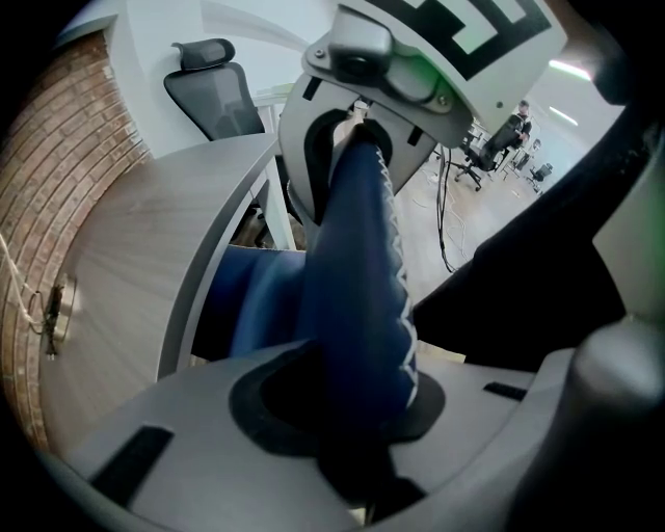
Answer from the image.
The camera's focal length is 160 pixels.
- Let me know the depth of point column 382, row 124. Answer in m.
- about 0.073 m
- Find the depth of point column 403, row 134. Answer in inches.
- about 2.9 in
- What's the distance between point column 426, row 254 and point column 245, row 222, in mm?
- about 1368 mm
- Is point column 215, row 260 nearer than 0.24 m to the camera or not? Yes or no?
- yes
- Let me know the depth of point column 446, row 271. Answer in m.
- about 0.982 m
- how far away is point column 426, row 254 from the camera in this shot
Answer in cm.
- about 104.5 cm
